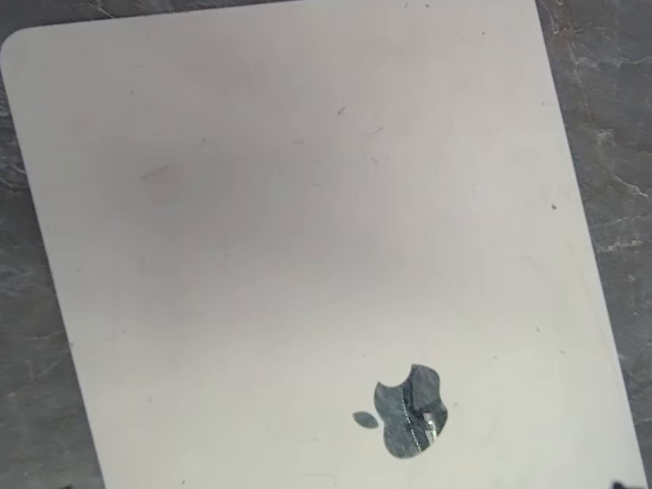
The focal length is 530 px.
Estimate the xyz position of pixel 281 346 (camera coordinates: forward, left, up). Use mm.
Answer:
(195, 16, -34)

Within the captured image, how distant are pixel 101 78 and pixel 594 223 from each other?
225 millimetres

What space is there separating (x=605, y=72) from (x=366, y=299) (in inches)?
6.75

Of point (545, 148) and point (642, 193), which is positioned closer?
point (545, 148)

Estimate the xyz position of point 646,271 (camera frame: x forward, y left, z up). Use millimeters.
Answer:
(268, -163, -12)

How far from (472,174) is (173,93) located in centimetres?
12.7

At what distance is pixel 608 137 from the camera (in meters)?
0.262

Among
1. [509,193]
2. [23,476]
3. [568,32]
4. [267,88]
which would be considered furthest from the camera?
[568,32]

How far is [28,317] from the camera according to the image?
6.75 inches

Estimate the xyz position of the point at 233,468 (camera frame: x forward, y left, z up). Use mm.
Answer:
(186, 32, -72)

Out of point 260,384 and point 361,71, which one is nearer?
point 260,384

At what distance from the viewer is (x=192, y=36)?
7.53 inches

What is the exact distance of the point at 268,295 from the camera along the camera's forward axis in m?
0.195

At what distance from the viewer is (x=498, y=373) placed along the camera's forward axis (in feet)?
0.739

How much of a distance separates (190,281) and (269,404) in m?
0.050

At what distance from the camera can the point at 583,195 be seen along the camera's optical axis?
10.02 inches

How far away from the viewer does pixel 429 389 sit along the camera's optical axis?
0.213 metres

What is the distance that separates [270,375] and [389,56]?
0.423 ft

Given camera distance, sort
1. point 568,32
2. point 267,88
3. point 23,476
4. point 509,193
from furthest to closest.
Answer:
point 568,32 > point 509,193 > point 267,88 > point 23,476

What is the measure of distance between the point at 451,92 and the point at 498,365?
0.365ft

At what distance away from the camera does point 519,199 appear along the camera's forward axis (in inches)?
9.35

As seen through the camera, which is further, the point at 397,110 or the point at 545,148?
the point at 545,148

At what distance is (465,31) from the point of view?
0.233 metres
